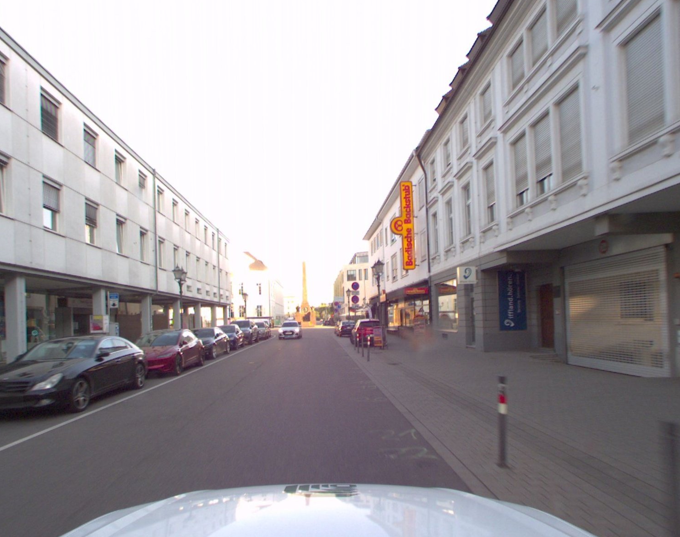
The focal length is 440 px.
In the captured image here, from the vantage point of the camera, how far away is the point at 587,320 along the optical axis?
16.0 meters

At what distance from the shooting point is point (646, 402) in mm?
7304

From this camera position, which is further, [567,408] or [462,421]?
[567,408]

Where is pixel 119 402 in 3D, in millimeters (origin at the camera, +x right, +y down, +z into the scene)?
(-4509, 2692, 8546)

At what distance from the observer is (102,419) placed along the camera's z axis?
22.8ft

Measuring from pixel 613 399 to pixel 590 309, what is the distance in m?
9.29

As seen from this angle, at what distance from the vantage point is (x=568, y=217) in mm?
11904

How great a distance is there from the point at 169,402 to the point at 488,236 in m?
13.6

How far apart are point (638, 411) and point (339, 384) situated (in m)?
5.94

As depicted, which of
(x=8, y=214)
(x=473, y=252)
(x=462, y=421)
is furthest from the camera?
(x=473, y=252)

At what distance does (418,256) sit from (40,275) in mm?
21244

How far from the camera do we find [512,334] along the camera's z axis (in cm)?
1830

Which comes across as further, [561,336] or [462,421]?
[561,336]

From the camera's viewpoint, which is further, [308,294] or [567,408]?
[308,294]

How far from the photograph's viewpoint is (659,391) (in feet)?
27.3

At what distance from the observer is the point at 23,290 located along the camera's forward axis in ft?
51.9

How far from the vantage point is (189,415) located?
696 centimetres

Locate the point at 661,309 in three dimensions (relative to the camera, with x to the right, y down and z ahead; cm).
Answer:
(798, 107, 1156)

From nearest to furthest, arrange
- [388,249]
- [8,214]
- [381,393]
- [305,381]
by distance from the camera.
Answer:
1. [381,393]
2. [305,381]
3. [8,214]
4. [388,249]

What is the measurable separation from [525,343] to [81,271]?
19353 mm

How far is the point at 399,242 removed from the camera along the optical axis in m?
35.9

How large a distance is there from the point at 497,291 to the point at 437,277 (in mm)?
6603

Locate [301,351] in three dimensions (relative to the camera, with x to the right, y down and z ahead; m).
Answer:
(-1.96, 4.07, 21.59)
